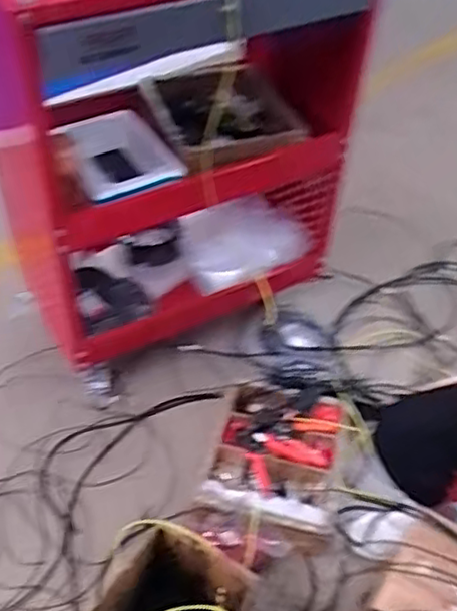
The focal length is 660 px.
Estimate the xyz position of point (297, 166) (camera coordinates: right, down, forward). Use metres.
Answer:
(0.155, -0.316, 1.511)

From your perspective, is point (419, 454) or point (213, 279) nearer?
point (419, 454)

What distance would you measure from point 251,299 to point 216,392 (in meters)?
0.256

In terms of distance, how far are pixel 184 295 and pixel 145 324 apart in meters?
0.133

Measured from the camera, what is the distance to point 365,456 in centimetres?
144.8

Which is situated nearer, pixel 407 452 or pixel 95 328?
pixel 407 452

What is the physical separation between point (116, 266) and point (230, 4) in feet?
2.211

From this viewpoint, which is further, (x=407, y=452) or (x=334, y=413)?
(x=334, y=413)

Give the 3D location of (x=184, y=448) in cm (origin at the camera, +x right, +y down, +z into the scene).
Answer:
(-9.5, 31.3, 142.4)

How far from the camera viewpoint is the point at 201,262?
1.674 m

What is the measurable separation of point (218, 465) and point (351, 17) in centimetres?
96.8

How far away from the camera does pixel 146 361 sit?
158.0 cm

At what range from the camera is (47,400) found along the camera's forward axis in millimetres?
1503

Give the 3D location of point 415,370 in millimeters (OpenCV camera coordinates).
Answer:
(480, 168, 1709)

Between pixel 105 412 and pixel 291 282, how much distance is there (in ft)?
1.920

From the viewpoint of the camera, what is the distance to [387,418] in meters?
1.159

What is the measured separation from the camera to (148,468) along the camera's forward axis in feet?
4.687

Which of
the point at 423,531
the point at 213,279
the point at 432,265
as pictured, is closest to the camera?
the point at 423,531

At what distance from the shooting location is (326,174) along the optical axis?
1582mm

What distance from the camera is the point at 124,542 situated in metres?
1.310

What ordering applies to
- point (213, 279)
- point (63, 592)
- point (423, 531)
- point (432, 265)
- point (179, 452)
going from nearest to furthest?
point (423, 531) → point (63, 592) → point (179, 452) → point (213, 279) → point (432, 265)

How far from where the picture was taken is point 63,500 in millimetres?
1402

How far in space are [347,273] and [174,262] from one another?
1.701 feet
